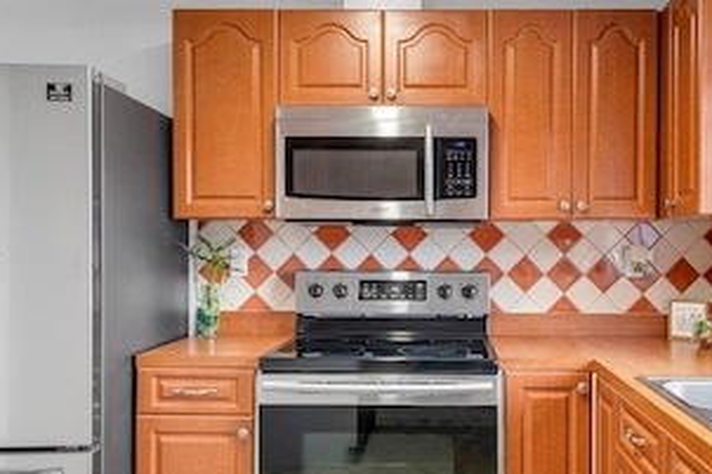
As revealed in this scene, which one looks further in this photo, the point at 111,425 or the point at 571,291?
the point at 571,291

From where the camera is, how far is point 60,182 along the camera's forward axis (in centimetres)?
216

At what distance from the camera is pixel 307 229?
2871 millimetres

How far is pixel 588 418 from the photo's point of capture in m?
2.13

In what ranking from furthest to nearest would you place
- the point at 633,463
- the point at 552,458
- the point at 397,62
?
the point at 397,62 → the point at 552,458 → the point at 633,463

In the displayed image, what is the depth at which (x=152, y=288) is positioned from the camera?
2.56 m

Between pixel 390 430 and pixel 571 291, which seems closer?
pixel 390 430

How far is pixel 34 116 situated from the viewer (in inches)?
85.2

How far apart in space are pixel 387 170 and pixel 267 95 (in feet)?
1.76

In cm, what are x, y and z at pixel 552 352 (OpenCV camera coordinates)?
(69, 40, 229)

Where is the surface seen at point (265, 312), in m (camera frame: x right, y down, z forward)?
(-0.35, 0.31, 2.88)

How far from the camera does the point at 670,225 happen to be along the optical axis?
8.71 ft

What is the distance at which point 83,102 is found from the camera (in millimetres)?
2160

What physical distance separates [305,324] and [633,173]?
1.39m

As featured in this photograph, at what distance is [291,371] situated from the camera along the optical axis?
2.23 m

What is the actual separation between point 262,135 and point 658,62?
148 centimetres

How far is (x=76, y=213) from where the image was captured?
2165mm

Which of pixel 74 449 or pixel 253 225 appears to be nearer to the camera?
pixel 74 449

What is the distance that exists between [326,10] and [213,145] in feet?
2.12

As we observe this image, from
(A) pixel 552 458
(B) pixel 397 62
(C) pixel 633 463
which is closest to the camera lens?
(C) pixel 633 463

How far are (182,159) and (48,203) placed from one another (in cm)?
58

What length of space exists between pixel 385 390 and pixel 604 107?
1291 millimetres

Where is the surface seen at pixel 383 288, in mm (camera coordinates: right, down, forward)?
(121, 209, 2733)
